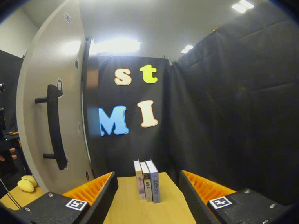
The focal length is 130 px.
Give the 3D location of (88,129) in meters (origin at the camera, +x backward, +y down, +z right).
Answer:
(-0.448, 0.076, -0.240)

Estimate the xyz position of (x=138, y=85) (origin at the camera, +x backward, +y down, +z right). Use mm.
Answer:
(-1296, -322, -114)

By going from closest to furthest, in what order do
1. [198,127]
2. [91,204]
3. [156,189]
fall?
[91,204] → [156,189] → [198,127]

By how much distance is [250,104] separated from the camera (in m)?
0.518

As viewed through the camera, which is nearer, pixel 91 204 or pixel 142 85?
pixel 91 204

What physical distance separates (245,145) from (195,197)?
684 millimetres

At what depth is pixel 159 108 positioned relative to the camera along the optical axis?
1.270 meters

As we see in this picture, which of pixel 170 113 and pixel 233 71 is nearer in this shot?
pixel 233 71

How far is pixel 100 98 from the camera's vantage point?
1152 millimetres

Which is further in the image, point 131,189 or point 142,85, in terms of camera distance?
point 142,85

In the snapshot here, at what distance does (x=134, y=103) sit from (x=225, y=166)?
3.272ft

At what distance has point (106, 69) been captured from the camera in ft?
4.099

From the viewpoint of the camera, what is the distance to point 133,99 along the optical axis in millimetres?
1234

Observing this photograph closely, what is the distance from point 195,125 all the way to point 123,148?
2.213 ft

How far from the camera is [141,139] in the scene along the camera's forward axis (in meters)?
1.144

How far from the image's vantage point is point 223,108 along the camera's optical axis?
0.718 m

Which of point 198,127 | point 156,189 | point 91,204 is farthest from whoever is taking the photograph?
point 198,127

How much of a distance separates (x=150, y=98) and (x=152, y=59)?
0.618m

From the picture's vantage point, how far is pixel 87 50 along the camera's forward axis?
44.0cm

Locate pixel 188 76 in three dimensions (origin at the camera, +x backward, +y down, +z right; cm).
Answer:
(-111.3, -38.4, 37.6)

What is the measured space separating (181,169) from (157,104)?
75.7cm

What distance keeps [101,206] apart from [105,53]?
64.91 inches

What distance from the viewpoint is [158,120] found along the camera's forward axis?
1229 millimetres
